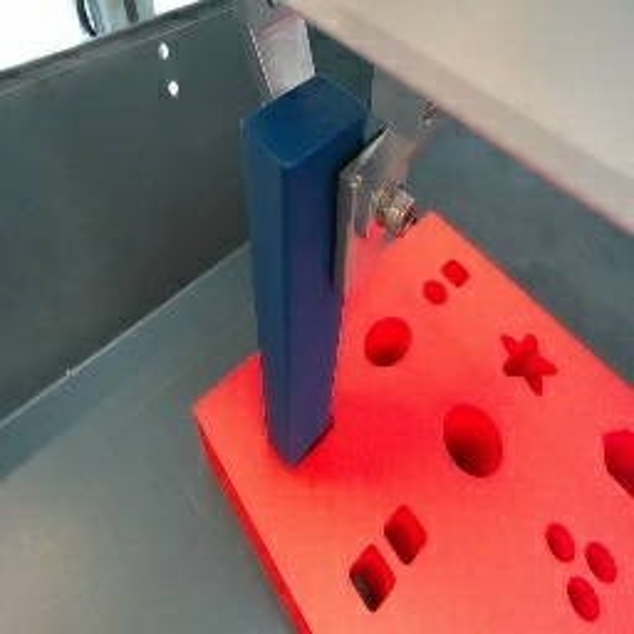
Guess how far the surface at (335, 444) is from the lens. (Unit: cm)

22.4

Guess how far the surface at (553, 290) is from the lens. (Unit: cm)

32.8

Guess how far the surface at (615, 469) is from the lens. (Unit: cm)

25.0

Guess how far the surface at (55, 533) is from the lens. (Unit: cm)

23.9

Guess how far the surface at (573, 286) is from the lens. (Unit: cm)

32.0

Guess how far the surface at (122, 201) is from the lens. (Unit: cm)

28.3

